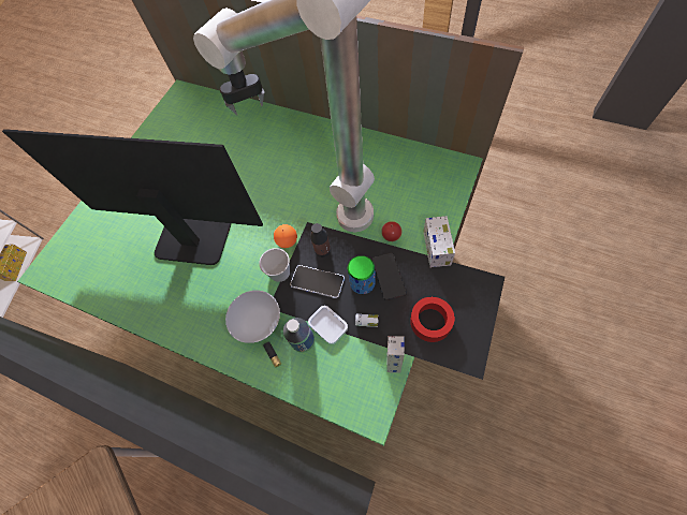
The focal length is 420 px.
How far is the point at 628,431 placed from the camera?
1.659 m

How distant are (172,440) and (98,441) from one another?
64.85 inches

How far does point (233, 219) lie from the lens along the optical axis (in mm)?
1160

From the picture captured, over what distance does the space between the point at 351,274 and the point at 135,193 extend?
2.029ft

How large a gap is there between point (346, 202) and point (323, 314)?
32.5 cm

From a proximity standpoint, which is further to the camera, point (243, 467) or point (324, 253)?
point (324, 253)

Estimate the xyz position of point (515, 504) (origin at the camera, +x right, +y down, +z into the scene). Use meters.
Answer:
(0.657, 0.943, 1.583)

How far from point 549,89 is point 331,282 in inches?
82.41

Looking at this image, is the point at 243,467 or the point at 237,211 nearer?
the point at 243,467

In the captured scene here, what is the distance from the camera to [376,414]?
105.5cm

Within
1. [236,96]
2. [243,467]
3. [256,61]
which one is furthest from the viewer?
[256,61]

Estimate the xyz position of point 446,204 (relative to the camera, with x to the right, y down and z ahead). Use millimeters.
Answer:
(324, -168, 1311)

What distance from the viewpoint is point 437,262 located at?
46.87 inches

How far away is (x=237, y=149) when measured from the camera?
148.2 centimetres

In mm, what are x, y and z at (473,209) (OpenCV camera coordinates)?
(680, -249, 2165)

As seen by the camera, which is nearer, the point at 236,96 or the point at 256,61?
the point at 236,96

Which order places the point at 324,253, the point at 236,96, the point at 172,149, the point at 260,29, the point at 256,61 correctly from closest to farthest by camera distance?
the point at 260,29 < the point at 172,149 < the point at 236,96 < the point at 324,253 < the point at 256,61

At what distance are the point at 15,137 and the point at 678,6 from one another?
96.42 inches

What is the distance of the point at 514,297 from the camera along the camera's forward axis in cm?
194.0

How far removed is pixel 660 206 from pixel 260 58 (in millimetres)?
2038

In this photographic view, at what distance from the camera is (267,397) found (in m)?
1.832

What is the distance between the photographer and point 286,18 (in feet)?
2.455

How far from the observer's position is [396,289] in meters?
1.190
